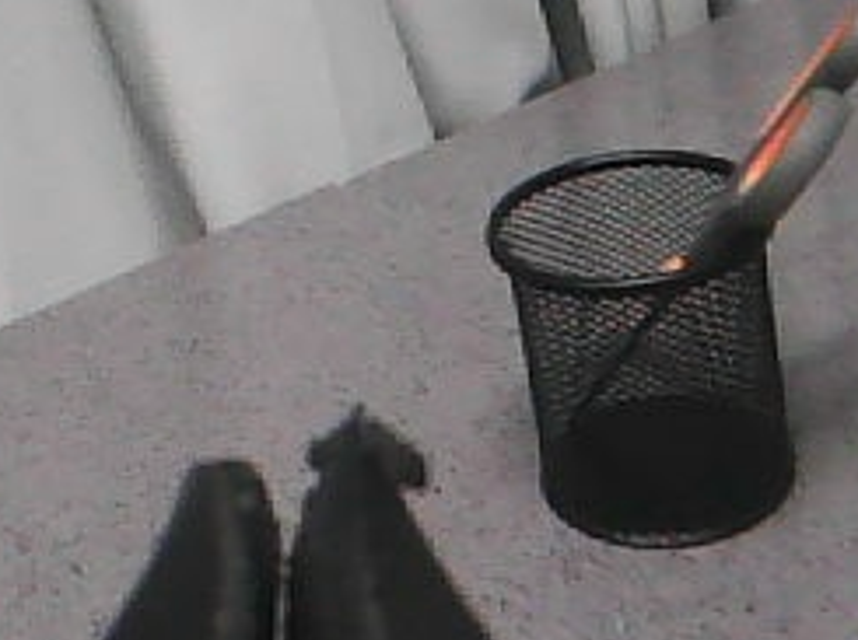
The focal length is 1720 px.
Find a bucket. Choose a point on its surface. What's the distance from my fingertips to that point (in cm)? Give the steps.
Where the fingertips would meet: pixel (280, 585), depth: about 11.6 cm
Bucket: pixel (649, 351), depth: about 51.2 cm
Forward = object depth - fingertip depth = 51.2 - 11.6 = 39.6 cm
Right of the fingertips: about 10.8 cm
Down from the fingertips: about 4.3 cm
Distance = sqrt(forward^2 + right^2 + down^2) = sqrt(39.6^2 + 10.8^2 + 4.3^2) = 41.3 cm
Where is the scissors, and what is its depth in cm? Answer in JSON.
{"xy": [800, 134], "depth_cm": 48.5}
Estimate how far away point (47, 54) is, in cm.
72.4
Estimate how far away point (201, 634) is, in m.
0.088
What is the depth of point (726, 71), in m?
0.858
